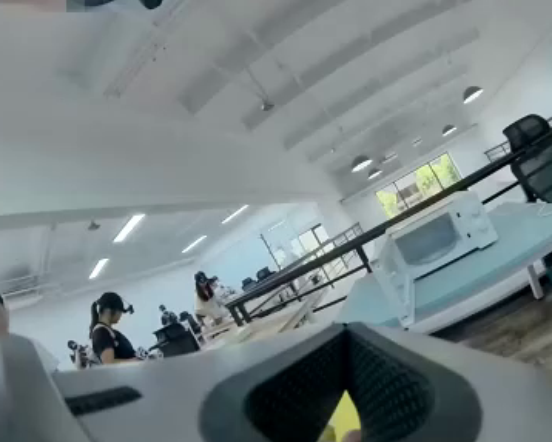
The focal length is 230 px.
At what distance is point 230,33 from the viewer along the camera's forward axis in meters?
2.42

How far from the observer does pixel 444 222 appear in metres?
0.84

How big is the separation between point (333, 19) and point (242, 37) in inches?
53.63

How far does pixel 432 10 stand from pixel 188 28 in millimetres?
3911

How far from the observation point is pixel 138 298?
178.40 inches

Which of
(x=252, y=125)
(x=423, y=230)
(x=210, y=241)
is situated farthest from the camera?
(x=210, y=241)

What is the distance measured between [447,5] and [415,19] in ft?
2.36

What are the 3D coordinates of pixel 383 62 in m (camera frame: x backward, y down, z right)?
(-3.764, -3.247, 1.970)

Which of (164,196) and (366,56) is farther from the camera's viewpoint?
(366,56)

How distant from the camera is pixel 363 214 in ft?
18.13

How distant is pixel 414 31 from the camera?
301.0 centimetres

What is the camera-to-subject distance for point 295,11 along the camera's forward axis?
232.2 centimetres

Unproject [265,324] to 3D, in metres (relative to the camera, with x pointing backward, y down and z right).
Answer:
(-1.881, 0.841, -0.108)

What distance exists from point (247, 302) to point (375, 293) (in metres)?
1.70

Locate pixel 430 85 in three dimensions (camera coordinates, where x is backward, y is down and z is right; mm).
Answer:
(-4319, -3409, 3598)

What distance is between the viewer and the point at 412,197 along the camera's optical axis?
5019mm

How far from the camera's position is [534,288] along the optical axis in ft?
2.99

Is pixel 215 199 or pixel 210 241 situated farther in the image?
pixel 210 241

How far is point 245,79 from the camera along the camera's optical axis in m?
2.97

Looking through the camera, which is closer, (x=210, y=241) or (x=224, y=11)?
(x=224, y=11)

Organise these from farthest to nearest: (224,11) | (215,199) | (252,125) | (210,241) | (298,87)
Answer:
(210,241), (252,125), (298,87), (215,199), (224,11)

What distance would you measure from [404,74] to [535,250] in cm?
518.9

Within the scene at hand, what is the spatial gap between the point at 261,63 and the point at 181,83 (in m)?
1.16
